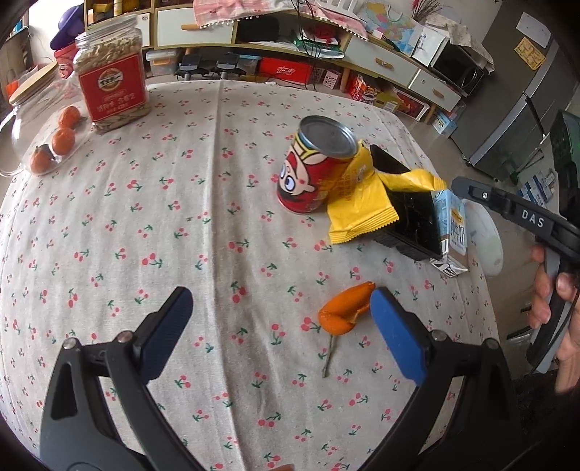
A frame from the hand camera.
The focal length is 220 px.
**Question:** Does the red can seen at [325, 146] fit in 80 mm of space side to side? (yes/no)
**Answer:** yes

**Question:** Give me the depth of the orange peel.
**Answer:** about 164 mm

